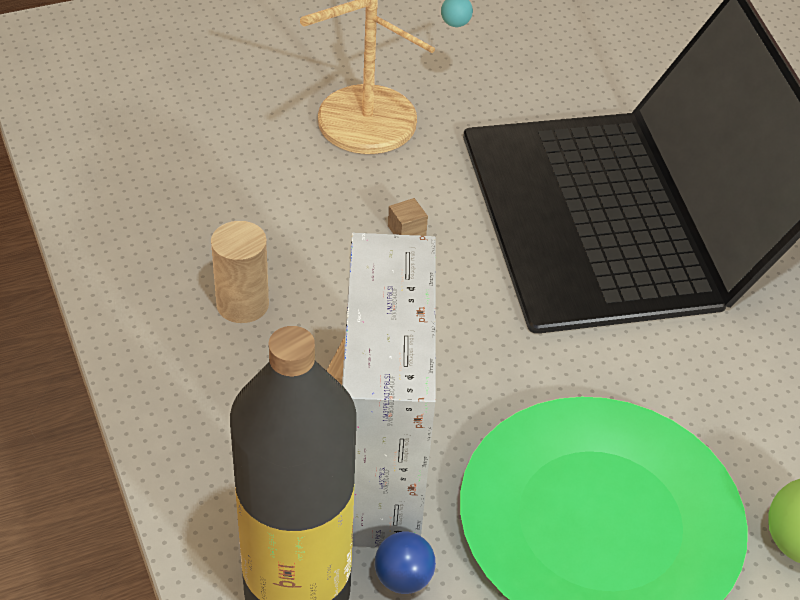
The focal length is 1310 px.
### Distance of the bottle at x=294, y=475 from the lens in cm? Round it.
89

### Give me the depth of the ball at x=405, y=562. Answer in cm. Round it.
105

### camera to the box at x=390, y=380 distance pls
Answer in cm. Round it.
97

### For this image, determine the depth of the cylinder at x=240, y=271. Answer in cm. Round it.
122

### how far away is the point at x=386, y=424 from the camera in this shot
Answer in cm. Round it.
98

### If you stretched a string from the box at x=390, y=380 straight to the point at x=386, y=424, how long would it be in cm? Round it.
4

